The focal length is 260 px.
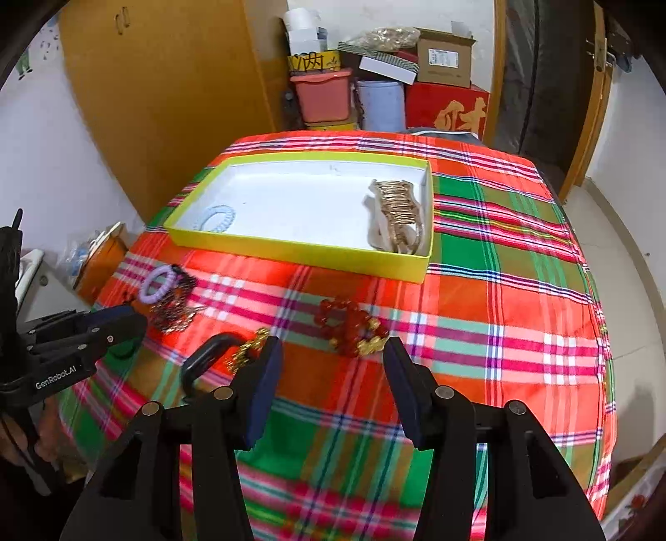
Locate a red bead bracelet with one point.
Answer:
(349, 327)

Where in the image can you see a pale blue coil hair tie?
[218,218]

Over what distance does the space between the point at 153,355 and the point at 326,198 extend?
9.58 inches

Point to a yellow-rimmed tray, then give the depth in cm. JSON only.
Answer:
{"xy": [300, 250], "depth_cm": 20.5}

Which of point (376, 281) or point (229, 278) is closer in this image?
point (376, 281)

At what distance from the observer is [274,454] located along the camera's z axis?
0.446ft

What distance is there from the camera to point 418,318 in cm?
18.2

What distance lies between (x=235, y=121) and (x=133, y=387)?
0.77m

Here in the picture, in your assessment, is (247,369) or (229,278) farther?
(229,278)

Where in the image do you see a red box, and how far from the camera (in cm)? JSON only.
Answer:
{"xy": [447, 110], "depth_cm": 85.2}

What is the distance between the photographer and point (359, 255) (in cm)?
19.2

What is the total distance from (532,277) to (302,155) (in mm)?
294

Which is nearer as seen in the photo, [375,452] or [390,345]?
[390,345]

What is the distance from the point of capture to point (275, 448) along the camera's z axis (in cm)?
13.8

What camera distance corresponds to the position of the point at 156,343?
0.19m

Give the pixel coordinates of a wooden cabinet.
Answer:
(166, 83)

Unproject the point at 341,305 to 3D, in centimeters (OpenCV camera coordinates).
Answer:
(0.7, 1.8, 18.0)

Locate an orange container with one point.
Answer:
(101, 260)

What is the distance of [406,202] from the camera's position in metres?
0.19

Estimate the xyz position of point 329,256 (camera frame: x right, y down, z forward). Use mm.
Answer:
(-2, -18, 203)

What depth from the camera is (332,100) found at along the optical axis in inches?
30.83

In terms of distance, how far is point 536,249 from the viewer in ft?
0.67

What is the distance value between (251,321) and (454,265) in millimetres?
178
